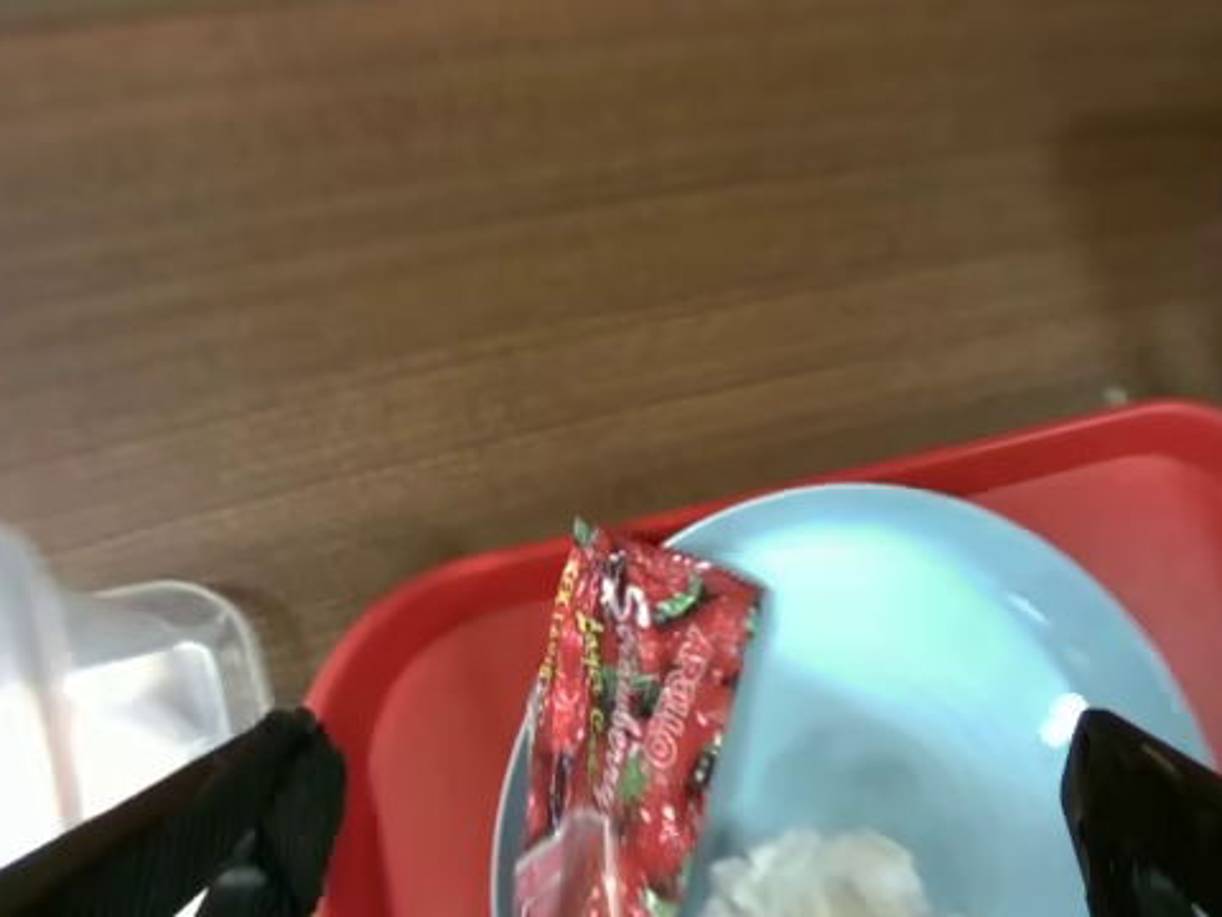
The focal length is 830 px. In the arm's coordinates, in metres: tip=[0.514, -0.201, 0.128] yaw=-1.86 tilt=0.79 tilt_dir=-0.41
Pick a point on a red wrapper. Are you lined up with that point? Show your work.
Red wrapper: at (640, 689)
Where the gripper would land if lowered straight down: (644, 745)
Offset right in the picture ≈ -0.002 m
Offset up in the picture ≈ 0.013 m
Picture right, in the arm's axes = (cos(yaw), sin(yaw)) = (cos(-1.86), sin(-1.86)) = (-0.285, -0.958)
Picture up, in the arm's axes = (-sin(yaw), cos(yaw)) = (0.958, -0.285)
Move = offset right × picture right + offset up × picture up = -0.002 × (-0.285, -0.958) + 0.013 × (0.958, -0.285) = (0.013, -0.002) m
Goal = tip + move = (0.514, -0.201) + (0.013, -0.002) = (0.527, -0.203) m
Distance to move = √(0.013² + (-0.002)²) = 0.013 m
Lined up (within 0.02 m)? 0.013 < 0.02, so yes
